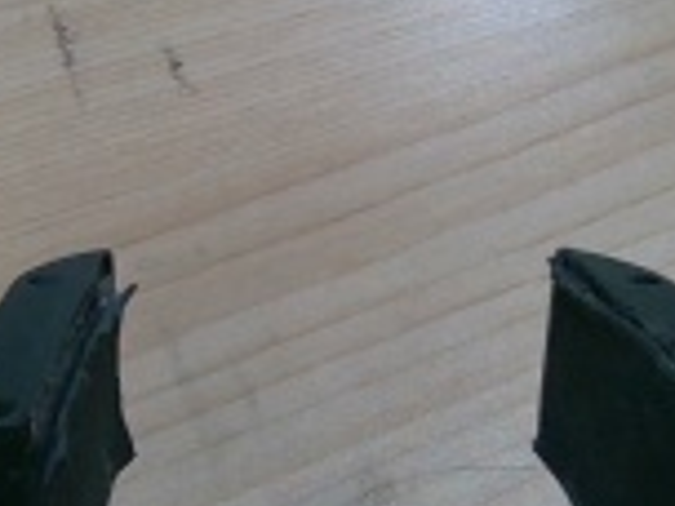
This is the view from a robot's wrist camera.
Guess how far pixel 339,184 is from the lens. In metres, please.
0.182 metres
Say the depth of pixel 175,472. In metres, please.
0.146 metres
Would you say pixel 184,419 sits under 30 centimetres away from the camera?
yep
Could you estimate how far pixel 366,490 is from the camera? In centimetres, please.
14.5 centimetres
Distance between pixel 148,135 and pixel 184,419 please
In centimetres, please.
6.5 centimetres
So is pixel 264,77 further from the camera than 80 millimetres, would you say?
yep
